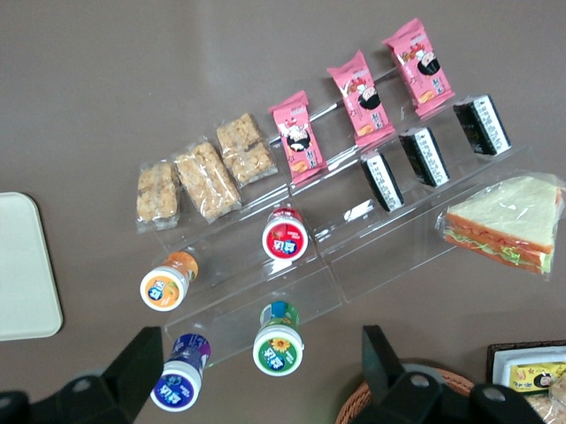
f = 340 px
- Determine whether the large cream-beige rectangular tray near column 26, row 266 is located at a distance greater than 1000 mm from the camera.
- No.
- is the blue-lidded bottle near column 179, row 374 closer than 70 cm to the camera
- Yes.
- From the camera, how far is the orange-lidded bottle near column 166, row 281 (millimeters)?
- Approximately 421 mm.
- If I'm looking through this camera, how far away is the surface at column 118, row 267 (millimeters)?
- Approximately 596 mm.
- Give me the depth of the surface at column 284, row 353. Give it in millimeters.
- Approximately 372 mm.
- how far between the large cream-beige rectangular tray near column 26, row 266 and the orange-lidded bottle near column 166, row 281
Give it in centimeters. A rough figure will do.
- Approximately 36 cm.
